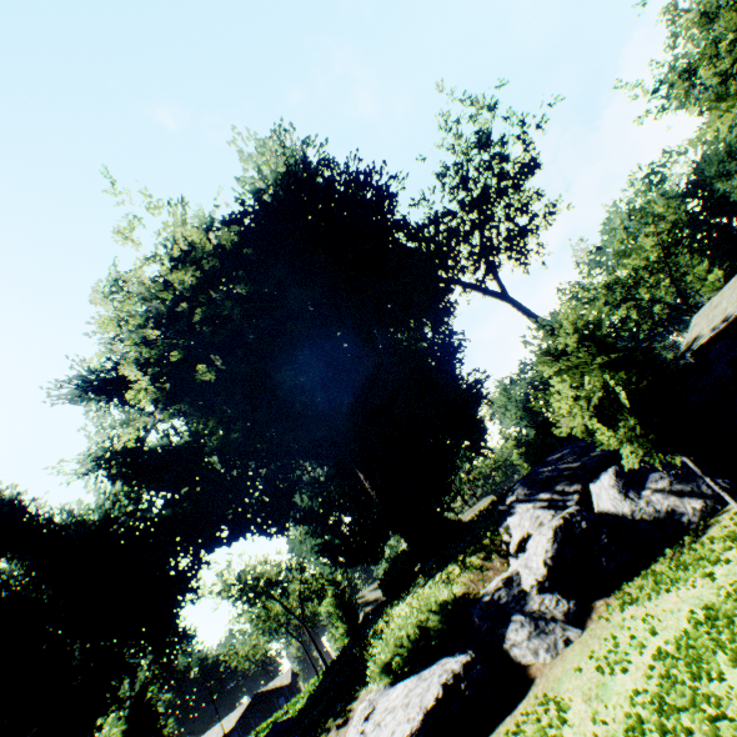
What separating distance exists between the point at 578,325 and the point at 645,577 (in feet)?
17.4

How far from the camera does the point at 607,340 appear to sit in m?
7.41

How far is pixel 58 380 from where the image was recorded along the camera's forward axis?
2911cm

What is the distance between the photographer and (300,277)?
2261 centimetres

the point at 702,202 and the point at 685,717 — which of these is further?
the point at 702,202

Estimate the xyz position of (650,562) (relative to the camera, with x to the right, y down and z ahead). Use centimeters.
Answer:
(619, 426, 887)

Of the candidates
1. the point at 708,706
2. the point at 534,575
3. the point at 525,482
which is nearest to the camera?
the point at 708,706

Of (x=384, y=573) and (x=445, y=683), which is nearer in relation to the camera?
(x=445, y=683)

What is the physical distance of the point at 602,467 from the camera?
11255 mm

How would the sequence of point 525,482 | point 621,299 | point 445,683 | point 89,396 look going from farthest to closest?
point 621,299
point 89,396
point 525,482
point 445,683

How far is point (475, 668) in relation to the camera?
8054 millimetres

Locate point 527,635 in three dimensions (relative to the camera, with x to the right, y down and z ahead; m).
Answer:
(3.34, 5.59, 8.51)

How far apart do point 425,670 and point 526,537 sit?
163 inches

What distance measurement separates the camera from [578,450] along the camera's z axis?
12979 millimetres

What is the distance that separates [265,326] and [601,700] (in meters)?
24.7

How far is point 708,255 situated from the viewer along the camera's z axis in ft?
242

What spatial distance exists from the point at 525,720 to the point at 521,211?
71.0 ft

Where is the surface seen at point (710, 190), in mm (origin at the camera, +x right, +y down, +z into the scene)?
(62012, -32478, 71823)

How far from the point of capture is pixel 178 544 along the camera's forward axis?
82.1 ft

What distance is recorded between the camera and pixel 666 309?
173ft

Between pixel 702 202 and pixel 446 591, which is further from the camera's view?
pixel 702 202

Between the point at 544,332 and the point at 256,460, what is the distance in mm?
19678

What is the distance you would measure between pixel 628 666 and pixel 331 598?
223ft
